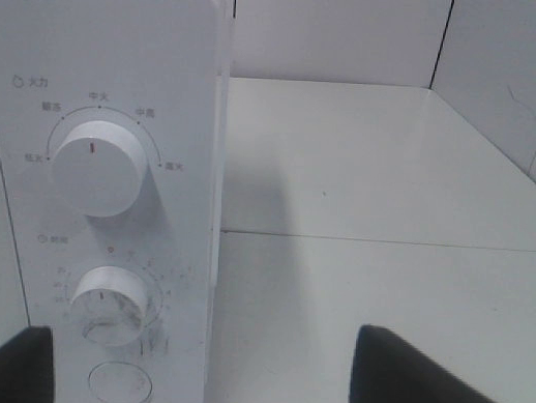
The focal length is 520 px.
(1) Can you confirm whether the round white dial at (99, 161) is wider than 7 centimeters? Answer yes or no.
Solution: no
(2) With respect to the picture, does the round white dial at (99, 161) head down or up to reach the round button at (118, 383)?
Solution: down
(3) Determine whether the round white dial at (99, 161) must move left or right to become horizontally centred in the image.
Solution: right
